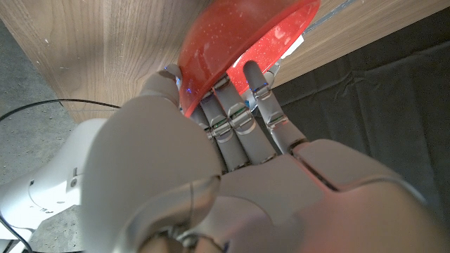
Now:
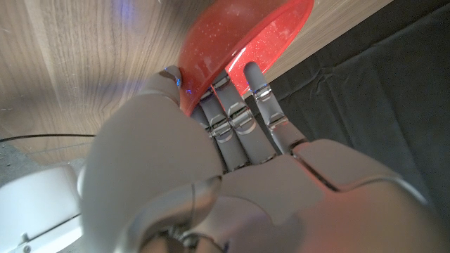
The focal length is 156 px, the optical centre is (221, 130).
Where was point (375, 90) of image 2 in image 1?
[406, 101]
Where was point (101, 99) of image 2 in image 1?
[138, 71]
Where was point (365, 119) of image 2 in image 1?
[390, 130]
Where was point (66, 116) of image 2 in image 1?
[106, 81]
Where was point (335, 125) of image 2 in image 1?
[355, 131]
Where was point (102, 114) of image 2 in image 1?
[135, 85]
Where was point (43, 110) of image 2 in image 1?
[91, 73]
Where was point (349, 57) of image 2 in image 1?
[384, 63]
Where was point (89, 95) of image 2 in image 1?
[130, 65]
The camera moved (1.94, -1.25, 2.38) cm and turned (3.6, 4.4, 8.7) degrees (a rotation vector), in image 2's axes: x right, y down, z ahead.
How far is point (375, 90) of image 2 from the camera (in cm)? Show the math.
Match in image 1: (406, 101)
Lens distortion: small
Corrected for the turn = (406, 101) rotated by (-3.6, -4.4, -8.7) degrees = (372, 89)
Shift in x = 372 − 375 = -3 px, too small to triangulate
Estimated depth ≈ 40.7 cm
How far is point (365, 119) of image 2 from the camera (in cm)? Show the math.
Match in image 1: (390, 130)
Lens distortion: small
Corrected for the turn = (390, 130) rotated by (-3.6, -4.4, -8.7) degrees = (364, 117)
Shift in y = 117 − 119 = -2 px, too small to triangulate
Estimated depth ≈ 42.9 cm
